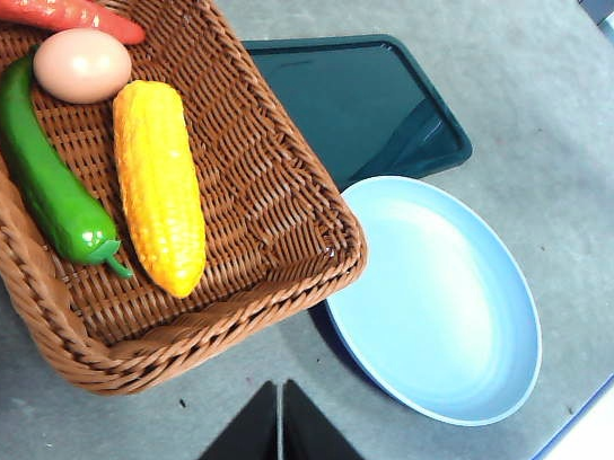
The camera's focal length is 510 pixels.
<question>quick check: the corn left or right of the tool tip</question>
<answer>I'm going with left.</answer>
<question>How far up or down in the gripper frame must the TCP shift to be aligned with the green pepper? [mm]</question>
<answer>It's 21 millimeters up.</answer>
<question>Would you say the brown wicker basket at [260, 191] is left or right of the gripper?</question>
<answer>Confirmed: left.</answer>
<question>How far forward must the end effector still travel before its fingertips come level with the green pepper? [mm]</question>
<answer>Approximately 167 millimeters.</answer>
<question>From the fingertips, how far forward (along the gripper axis) is the brown wicker basket? [mm]</question>
<answer>239 millimeters in the pointing direction.</answer>
<question>Estimate how much forward motion is left before the fingertips draw level with the corn. [mm]</question>
<answer>180 millimeters more.</answer>
